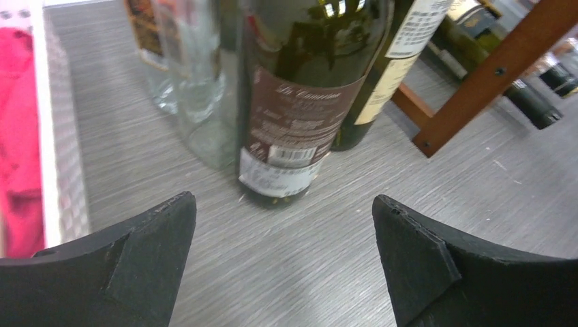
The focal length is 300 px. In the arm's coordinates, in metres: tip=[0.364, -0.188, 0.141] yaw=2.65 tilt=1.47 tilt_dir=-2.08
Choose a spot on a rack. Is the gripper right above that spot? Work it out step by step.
Rack: pixel (551, 20)
Where the gripper would land: (264, 267)
Offset right in the picture ≈ 0.182 m
Offset up in the picture ≈ 0.131 m
Picture right, in the arm's axes = (cos(yaw), sin(yaw)) = (cos(2.65), sin(2.65)) = (-0.882, 0.472)
Picture up, in the arm's axes = (-sin(yaw), cos(yaw)) = (-0.472, -0.882)
Move = offset right × picture right + offset up × picture up = 0.182 × (-0.882, 0.472) + 0.131 × (-0.472, -0.882) = (-0.222, -0.030) m
Target = tip + move = (0.364, -0.188) + (-0.222, -0.030) = (0.142, -0.218) m
Distance to move = √((-0.222)² + (-0.030)²) = 0.224 m
Lined up (within 0.02 m)? 0.224 ≥ 0.02, so no
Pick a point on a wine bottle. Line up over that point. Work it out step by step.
Wine bottle: pixel (468, 20)
Where the gripper would land: (264, 267)
Offset right in the picture ≈ 0.246 m
Offset up in the picture ≈ 0.302 m
Picture right, in the arm's axes = (cos(yaw), sin(yaw)) = (cos(2.65), sin(2.65)) = (-0.882, 0.472)
Picture up, in the arm's axes = (-sin(yaw), cos(yaw)) = (-0.472, -0.882)
Move = offset right × picture right + offset up × picture up = 0.246 × (-0.882, 0.472) + 0.302 × (-0.472, -0.882) = (-0.360, -0.150) m
Target = tip + move = (0.364, -0.188) + (-0.360, -0.150) = (0.004, -0.338) m
Distance to move = √((-0.360)² + (-0.150)²) = 0.390 m
Lined up before the move (within 0.02 m)? 0.390 ≥ 0.02, so no
